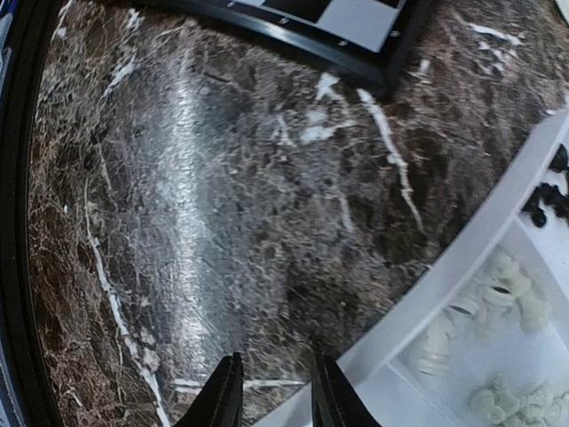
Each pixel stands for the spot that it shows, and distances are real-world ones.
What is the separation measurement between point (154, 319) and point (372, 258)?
116mm

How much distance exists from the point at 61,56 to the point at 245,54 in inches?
5.74

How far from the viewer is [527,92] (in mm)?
129

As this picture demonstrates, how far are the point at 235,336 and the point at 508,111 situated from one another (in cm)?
19.3

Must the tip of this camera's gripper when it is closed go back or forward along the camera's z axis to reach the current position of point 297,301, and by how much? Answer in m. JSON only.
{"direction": "forward", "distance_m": 0.046}

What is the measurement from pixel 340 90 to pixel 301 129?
2.9cm

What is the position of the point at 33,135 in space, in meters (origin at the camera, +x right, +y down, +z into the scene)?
(-0.173, -0.056, 0.164)

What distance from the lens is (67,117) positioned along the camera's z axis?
16.0 centimetres

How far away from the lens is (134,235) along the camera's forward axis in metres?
0.151

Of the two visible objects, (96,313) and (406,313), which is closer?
(406,313)

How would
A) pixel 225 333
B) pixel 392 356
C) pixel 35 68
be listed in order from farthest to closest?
1. pixel 35 68
2. pixel 225 333
3. pixel 392 356

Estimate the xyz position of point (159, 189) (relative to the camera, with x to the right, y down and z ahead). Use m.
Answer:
(-0.061, -0.013, 0.150)

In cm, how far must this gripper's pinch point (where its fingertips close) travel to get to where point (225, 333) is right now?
5.6

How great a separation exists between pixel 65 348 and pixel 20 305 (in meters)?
0.051

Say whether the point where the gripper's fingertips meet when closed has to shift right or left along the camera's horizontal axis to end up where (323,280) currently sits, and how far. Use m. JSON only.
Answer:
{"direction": "right", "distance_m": 0.022}

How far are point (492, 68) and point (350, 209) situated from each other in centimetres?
12.3

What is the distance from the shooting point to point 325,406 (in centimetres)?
6.5

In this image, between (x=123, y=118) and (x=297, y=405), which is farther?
(x=123, y=118)

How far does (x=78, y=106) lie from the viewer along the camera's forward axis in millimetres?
160

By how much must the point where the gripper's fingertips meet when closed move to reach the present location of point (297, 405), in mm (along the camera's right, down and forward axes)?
(10, 45, 41)

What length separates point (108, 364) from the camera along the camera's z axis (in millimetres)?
150

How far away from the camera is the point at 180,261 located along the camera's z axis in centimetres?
14.7

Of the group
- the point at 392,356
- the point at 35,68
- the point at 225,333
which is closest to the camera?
the point at 392,356

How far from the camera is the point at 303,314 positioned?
5.48 inches

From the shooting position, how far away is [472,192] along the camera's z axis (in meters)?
0.132

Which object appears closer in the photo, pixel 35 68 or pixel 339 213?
pixel 339 213

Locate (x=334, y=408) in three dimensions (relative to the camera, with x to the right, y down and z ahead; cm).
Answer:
(1.4, 4.7, 6.2)
